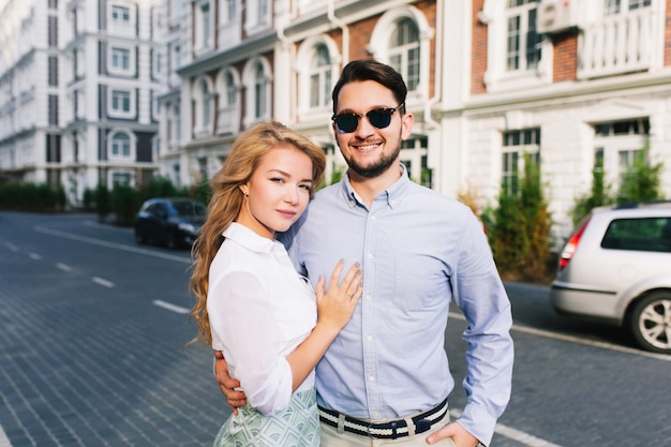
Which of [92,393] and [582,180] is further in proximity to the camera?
[582,180]

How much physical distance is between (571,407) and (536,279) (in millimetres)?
7419

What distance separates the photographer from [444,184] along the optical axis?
15766mm

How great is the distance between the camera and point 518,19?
14188 millimetres

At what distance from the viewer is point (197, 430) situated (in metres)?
4.28

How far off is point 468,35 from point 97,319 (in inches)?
454

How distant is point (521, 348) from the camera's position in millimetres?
6465

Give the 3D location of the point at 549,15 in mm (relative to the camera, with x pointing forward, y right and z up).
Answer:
(12859, 4770, 4639)

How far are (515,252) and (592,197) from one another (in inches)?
75.6

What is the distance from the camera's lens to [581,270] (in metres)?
6.70

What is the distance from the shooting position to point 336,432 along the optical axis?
1.92m

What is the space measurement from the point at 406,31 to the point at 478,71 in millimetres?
3572

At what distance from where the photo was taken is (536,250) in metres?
12.1

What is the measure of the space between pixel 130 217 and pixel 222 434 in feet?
95.1

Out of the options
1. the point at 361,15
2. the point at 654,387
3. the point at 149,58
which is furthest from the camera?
the point at 149,58

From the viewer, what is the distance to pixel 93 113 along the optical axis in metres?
53.4

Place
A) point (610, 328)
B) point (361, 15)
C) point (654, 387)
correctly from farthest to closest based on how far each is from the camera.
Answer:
point (361, 15), point (610, 328), point (654, 387)

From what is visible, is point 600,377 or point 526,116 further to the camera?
point 526,116

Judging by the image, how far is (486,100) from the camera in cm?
1459

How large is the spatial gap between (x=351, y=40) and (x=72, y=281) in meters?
12.0

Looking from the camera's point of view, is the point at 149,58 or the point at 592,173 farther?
the point at 149,58

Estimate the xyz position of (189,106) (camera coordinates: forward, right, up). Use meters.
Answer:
(29.38, -7.46, 5.95)

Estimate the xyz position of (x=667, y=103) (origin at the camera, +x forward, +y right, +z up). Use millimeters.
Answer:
(11406, 6564, 2375)
